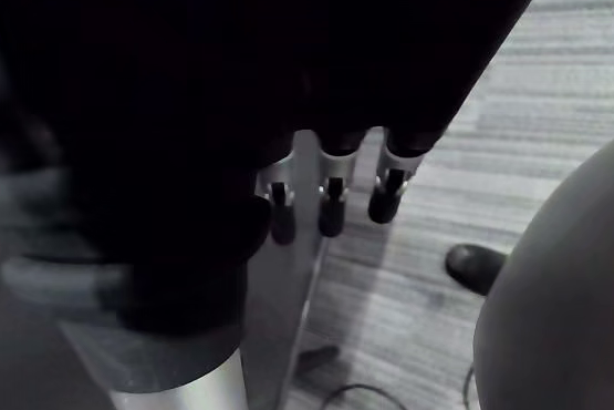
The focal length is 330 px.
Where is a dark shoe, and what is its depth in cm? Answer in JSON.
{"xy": [472, 265], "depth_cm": 53.2}
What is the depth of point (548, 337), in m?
0.133
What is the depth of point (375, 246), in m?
0.623
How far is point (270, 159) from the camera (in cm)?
8.7
